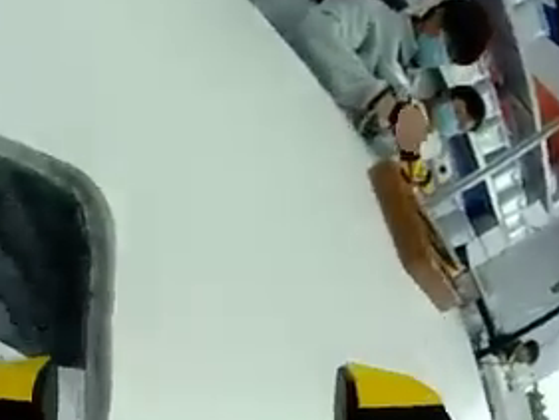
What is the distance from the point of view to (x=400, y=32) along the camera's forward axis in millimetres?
1229

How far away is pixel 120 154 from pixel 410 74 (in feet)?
4.335

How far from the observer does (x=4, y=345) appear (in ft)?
0.324

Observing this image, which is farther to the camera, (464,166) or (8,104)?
(464,166)

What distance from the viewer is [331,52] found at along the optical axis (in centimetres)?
113.5

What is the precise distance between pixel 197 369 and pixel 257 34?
594 millimetres

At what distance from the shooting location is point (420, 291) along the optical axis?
789 mm

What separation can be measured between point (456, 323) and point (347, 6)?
98.7 cm

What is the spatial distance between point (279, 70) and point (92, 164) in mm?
501

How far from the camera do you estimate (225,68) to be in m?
0.409

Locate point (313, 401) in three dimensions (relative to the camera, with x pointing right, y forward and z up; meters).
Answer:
(0.027, 0.253, -0.122)

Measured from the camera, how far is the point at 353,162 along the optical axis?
2.523ft

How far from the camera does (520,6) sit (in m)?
2.031

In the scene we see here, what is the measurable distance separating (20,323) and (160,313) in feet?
0.244

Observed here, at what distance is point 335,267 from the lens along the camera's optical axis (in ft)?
1.316

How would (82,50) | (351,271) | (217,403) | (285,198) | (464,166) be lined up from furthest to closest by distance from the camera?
(464,166)
(351,271)
(285,198)
(82,50)
(217,403)

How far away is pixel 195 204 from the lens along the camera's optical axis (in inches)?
9.49

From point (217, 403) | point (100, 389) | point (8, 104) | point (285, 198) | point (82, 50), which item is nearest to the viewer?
point (100, 389)

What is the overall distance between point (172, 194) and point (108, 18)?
0.460 feet

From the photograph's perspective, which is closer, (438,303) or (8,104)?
(8,104)

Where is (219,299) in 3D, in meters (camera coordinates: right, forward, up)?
(-0.030, 0.218, -0.048)

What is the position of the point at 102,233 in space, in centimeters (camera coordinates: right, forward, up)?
(-5.6, 12.6, -0.8)

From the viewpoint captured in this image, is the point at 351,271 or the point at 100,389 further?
the point at 351,271
